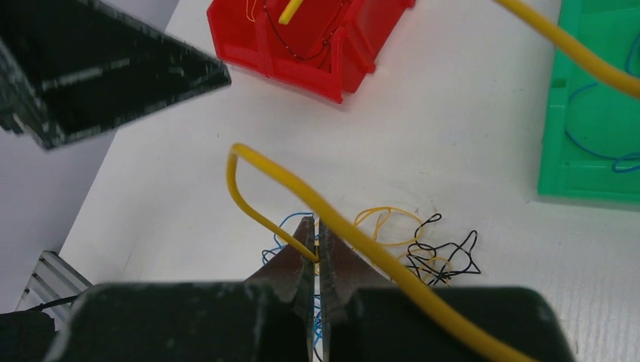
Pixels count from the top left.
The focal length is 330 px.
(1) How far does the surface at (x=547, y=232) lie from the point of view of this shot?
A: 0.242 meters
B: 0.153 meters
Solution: A
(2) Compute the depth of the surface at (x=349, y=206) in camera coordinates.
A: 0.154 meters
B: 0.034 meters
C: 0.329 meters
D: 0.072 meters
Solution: C
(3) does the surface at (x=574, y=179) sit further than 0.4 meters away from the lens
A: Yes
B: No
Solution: B
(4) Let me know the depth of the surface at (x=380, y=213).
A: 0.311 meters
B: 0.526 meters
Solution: A
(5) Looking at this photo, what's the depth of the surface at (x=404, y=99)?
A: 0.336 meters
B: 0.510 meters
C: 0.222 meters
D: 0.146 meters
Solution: A
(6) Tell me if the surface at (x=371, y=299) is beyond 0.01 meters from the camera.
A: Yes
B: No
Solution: A
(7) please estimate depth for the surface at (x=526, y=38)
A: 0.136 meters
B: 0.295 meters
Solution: B
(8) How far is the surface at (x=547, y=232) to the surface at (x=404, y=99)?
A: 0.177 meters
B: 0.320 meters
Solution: A
